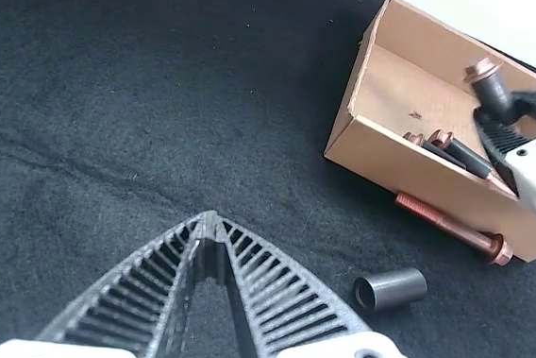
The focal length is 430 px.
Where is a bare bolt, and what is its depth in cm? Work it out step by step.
Location: (451, 229)
Edges: (411, 195), (511, 258)
Span in pixels = √((511 − 411)² + (258 − 195)²) = 118 px
Actual span ≈ 7.2 cm
Distance from the camera = focal length × actual span / span in pixels = 430 × 7.2 / 118 = 26.2 cm
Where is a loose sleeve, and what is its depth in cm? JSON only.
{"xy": [392, 289], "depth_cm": 22.2}
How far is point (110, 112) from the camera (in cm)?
23.9
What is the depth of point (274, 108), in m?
0.286
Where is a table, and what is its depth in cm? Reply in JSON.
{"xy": [98, 78], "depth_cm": 24.9}
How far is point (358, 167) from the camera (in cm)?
27.4
